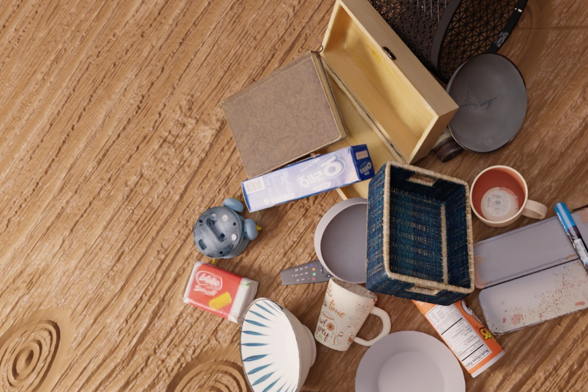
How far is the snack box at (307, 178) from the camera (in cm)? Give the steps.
Edge pixels: (244, 198), (372, 159)
Physical span ≈ 21.4 cm
Span in the image = √((372 - 244)² + (198 - 159)²) = 134 px
Focal length ≈ 630 px
Distance from the camera = focal length × physical span / span in the image = 630 × 21.4 / 134 = 100.6 cm
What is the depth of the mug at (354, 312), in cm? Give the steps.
Edge pixels: (320, 309), (390, 328)
Physical span ≈ 11.6 cm
Span in the image = √((390 - 320)² + (328 - 309)²) = 73 px
Distance from the camera = focal length × physical span / span in the image = 630 × 11.6 / 73 = 100.1 cm
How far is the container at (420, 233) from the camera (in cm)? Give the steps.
Edge pixels: (421, 168), (421, 301)
Physical span ≈ 19.7 cm
Span in the image = 301 - 168 = 133 px
Distance from the camera = focal length × physical span / span in the image = 630 × 19.7 / 133 = 93.3 cm
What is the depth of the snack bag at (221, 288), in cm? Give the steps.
Edge pixels: (189, 276), (253, 300)
Physical span ≈ 11.6 cm
Span in the image = √((253 - 189)² + (300 - 276)²) = 68 px
Distance from the camera = focal length × physical span / span in the image = 630 × 11.6 / 68 = 107.5 cm
